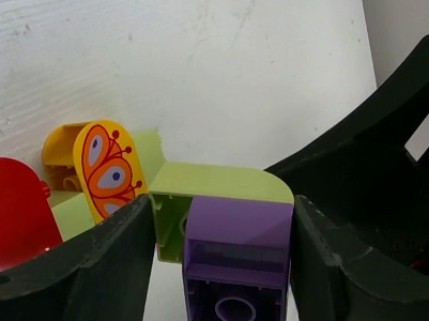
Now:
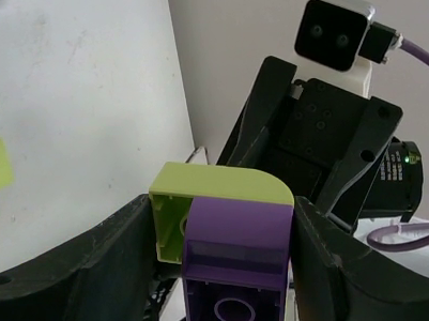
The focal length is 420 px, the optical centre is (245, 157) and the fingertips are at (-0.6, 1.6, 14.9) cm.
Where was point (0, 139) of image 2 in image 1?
[156, 131]
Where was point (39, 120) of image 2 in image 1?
[203, 104]
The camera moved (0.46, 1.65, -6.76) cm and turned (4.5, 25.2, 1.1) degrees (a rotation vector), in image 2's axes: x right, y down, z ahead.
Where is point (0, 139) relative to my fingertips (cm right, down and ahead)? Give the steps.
Match in image 1: (156, 131)
Lens distortion: small
Corrected for the turn = (156, 131) rotated by (-4.5, -25.2, -1.1) degrees = (-73, 167)
Disparity in x = -73 − 0 = -73 px
Pixels from centre = -73 − 245 = -318 px
Depth = (focal length × move right − pixels from centre × move ahead) ÷ disparity = (420 × 0.46 − (-318) × (-6.76)) ÷ (-73) = (193.2 − 2149.68) ÷ (-73) = -1956.48 ÷ (-73) = 26.8 cm
Right of the camera ≈ -15.8 cm
Down from the camera ≈ -1.2 cm
Offset = (right, down, depth) − fingertips = (-15.8, -1.2, 26.8) − (-0.6, 1.6, 14.9) = (-15.2, -2.8, 11.9) cm
Between the fingers? no
